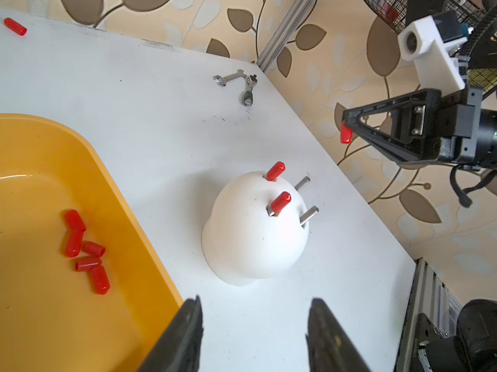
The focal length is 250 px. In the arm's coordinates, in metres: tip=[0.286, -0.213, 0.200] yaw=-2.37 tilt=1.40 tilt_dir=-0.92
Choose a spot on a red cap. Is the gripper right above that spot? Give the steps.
Red cap: at (346, 134)
Where the gripper would land: below the picture
Offset right in the picture ≈ 0.113 m
Offset up in the picture ≈ 0.197 m
Picture right, in the arm's axes = (cos(yaw), sin(yaw)) = (cos(-2.37), sin(-2.37)) = (-0.717, -0.697)
Picture up, in the arm's axes = (-sin(yaw), cos(yaw)) = (0.697, -0.717)
Move = offset right · picture right + offset up · picture up = 0.113 · (-0.717, -0.697) + 0.197 · (0.697, -0.717) = (0.056, -0.220) m
New position = tip + move = (0.286, -0.213) + (0.056, -0.220) = (0.342, -0.433) m
Length of the move = √(0.056² + (-0.220)²) = 0.227 m
Lined up (within 0.02 m)? 0.227 ≥ 0.02, so no
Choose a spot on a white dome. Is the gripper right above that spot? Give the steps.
White dome: at (246, 248)
Where the gripper would land: below the picture
Offset right in the picture ≈ 0.059 m
Offset up in the picture ≈ 0.107 m
Picture right, in the arm's axes = (cos(yaw), sin(yaw)) = (cos(-2.37), sin(-2.37)) = (-0.717, -0.697)
Picture up, in the arm's axes = (-sin(yaw), cos(yaw)) = (0.697, -0.717)
Move = offset right · picture right + offset up · picture up = 0.059 · (-0.717, -0.697) + 0.107 · (0.697, -0.717) = (0.032, -0.118) m
New position = tip + move = (0.286, -0.213) + (0.032, -0.118) = (0.318, -0.331) m
Length of the move = √(0.032² + (-0.118)²) = 0.122 m
Lined up (within 0.02 m)? 0.122 ≥ 0.02, so no
